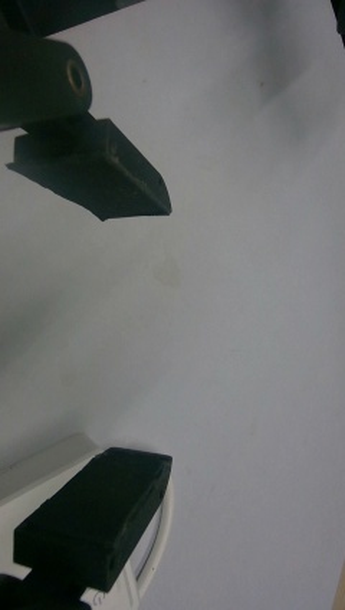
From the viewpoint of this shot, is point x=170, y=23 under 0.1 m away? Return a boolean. False
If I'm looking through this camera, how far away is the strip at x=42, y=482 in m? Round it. 0.13 m.
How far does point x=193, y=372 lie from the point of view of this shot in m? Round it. 0.21 m.
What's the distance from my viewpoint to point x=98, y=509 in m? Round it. 0.07 m.
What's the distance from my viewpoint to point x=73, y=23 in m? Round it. 0.17 m.
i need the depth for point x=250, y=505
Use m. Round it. 0.24 m.
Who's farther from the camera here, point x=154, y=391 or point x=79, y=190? Point x=154, y=391.
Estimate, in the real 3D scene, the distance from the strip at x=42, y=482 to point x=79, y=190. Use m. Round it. 0.12 m.
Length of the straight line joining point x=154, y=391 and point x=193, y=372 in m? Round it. 0.03 m.
